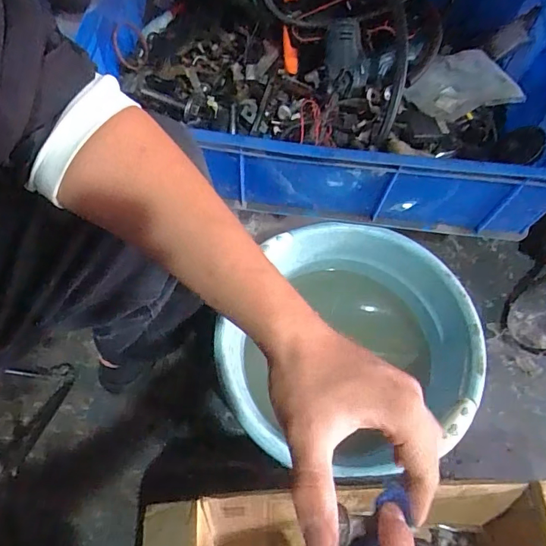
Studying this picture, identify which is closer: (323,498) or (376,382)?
(323,498)

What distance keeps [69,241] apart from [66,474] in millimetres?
513

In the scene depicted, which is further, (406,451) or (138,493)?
(138,493)

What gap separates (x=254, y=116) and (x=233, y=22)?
167 mm

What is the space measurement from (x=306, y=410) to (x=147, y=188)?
174 millimetres

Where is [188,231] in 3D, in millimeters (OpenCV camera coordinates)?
(-54, -26, 295)

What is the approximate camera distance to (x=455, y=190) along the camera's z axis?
2.117 feet

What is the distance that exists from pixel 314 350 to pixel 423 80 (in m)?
0.543

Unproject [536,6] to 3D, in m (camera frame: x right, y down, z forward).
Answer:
(0.394, -0.400, 0.690)

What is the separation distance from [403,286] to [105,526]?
596mm

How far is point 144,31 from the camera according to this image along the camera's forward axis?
31.66 inches

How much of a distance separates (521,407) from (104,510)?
69.1 cm

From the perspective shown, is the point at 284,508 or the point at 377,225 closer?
the point at 284,508

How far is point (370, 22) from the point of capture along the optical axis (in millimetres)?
703

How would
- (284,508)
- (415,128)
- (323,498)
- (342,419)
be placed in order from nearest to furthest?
(323,498), (342,419), (284,508), (415,128)

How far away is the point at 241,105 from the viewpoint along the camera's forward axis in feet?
2.469

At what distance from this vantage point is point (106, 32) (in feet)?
2.561

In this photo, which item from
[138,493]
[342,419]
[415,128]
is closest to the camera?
[342,419]

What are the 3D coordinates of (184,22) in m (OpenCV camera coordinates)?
(-0.156, -0.440, 0.810)

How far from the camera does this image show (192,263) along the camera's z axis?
0.968 feet

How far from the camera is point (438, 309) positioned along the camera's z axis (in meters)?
0.738

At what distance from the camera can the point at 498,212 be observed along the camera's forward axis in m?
0.644

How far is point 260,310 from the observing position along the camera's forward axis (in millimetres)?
281
